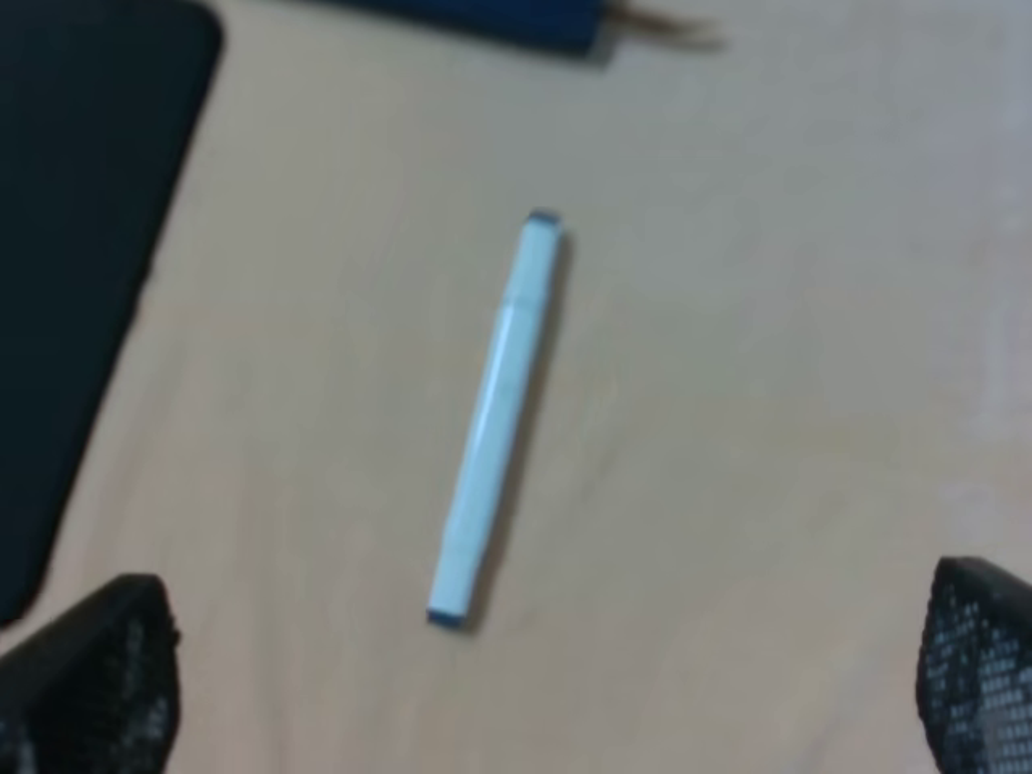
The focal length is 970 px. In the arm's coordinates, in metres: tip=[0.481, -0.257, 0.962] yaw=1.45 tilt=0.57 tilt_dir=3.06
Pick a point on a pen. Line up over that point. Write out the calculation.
Pen: pixel (528, 291)
Spot straight below the gripper: (541, 594)
Error right in the picture ≈ -0.003 m
Error up in the picture ≈ 0.102 m
Picture right, in the arm's axes = (cos(yaw), sin(yaw)) = (cos(1.45), sin(1.45)) = (0.121, 0.993)
Picture up, in the arm's axes = (-sin(yaw), cos(yaw)) = (-0.993, 0.121)
Move = error right × picture right + error up × picture up = -0.003 × (0.121, 0.993) + 0.102 × (-0.993, 0.121) = (-0.102, 0.009) m
New position = tip + move = (0.481, -0.257) + (-0.102, 0.009) = (0.379, -0.248) m
Length of the move = √((-0.102)² + 0.009²) = 0.102 m
Lined up already (within 0.02 m)? 0.102 ≥ 0.02, so no
